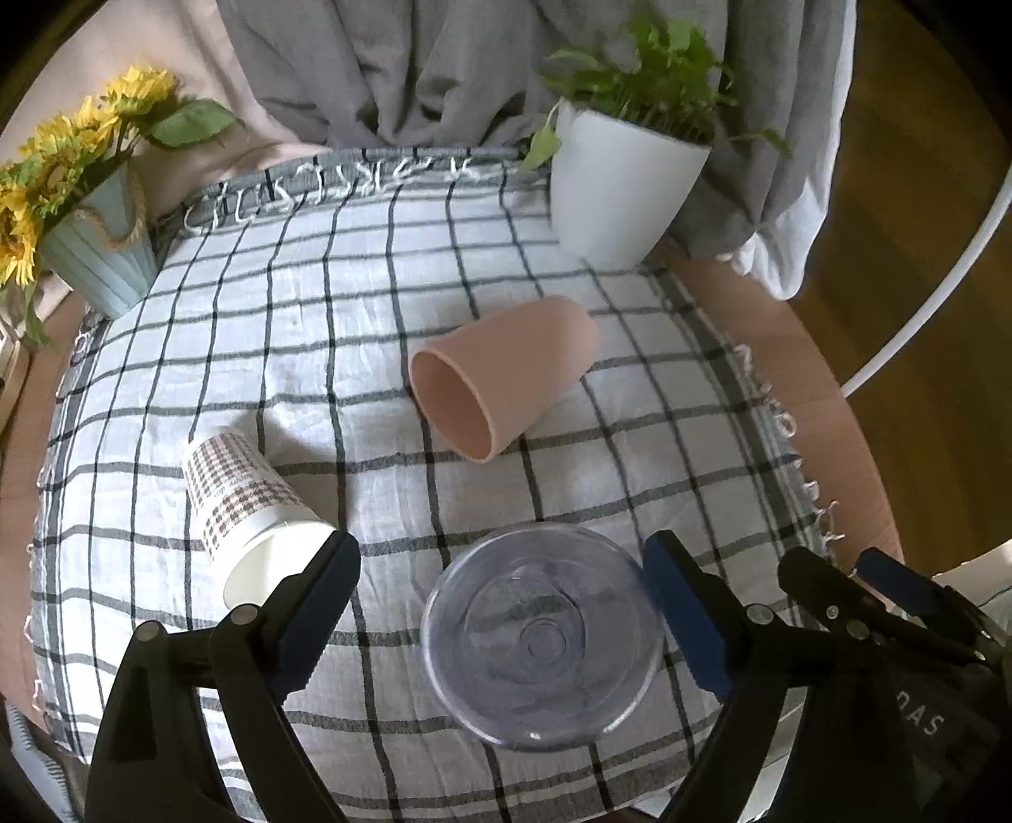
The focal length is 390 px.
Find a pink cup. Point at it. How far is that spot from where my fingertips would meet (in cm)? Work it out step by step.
Where the fingertips would meet: at (499, 531), depth ~ 13.1 cm
Pink cup: at (482, 381), depth ~ 18.9 cm
Forward = object depth - fingertip depth = 18.9 - 13.1 = 5.8 cm
Right of the fingertips ~ -0.8 cm
Down from the fingertips ~ -5.9 cm
Total distance = sqrt(forward**2 + right**2 + down**2) = sqrt(5.8**2 + (-0.8)**2 + (-5.9)**2) = 8.3 cm
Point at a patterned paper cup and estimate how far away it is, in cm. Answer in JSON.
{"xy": [261, 535], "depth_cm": 14.0}
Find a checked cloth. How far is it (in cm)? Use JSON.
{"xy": [286, 313], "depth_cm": 28.5}
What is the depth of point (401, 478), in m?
0.231
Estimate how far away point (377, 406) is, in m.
0.253
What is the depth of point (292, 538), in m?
0.161
